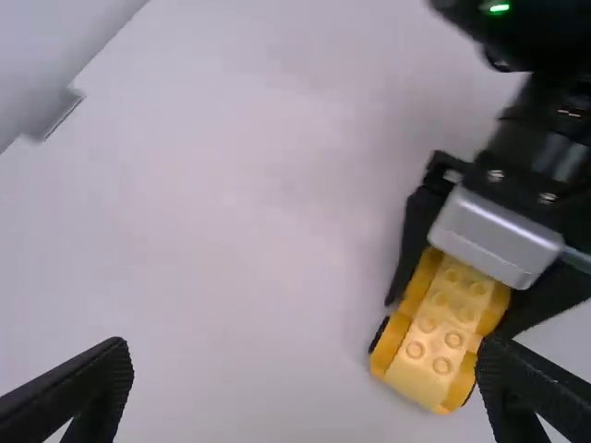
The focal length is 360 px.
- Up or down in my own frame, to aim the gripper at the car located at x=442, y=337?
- down
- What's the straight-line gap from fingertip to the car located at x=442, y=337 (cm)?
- 13.5 cm
